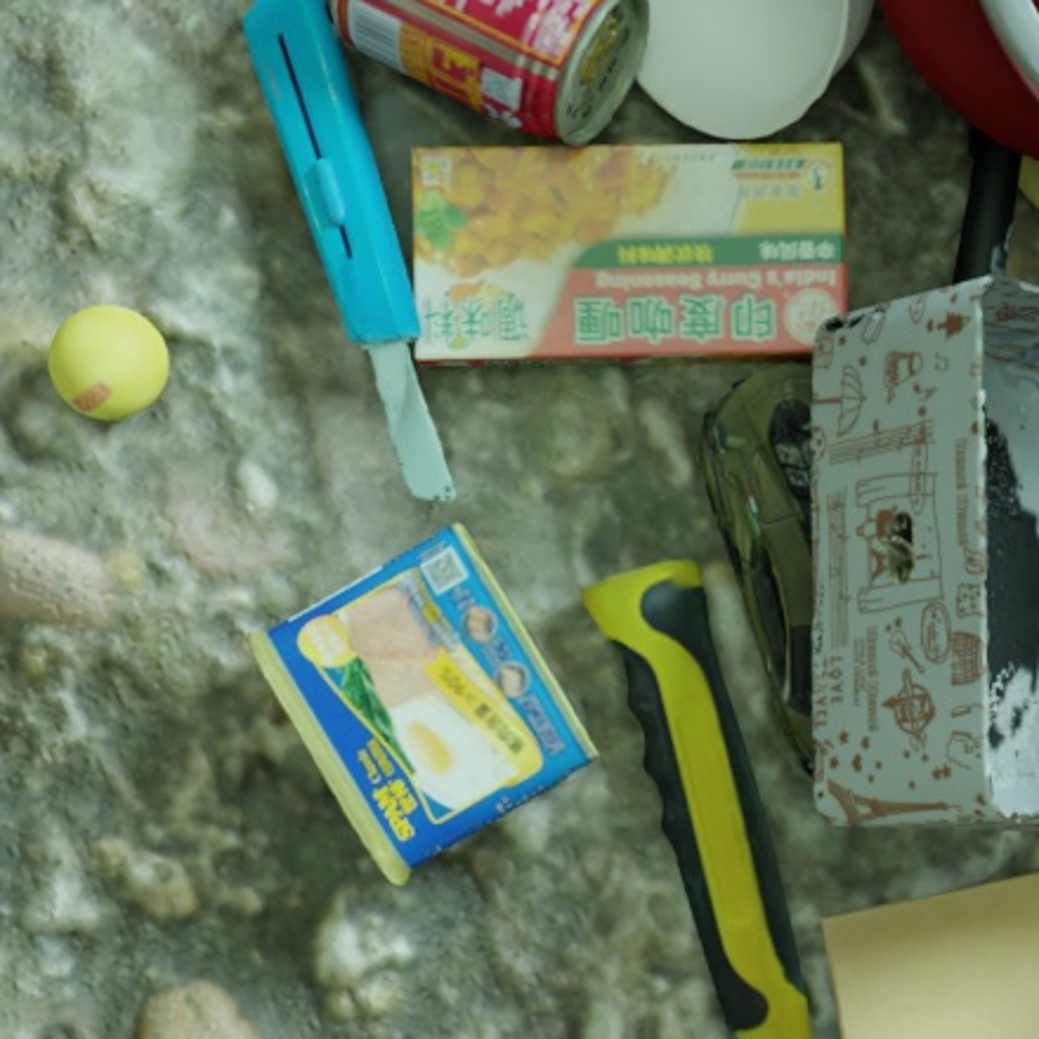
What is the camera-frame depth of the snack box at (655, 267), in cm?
78.4
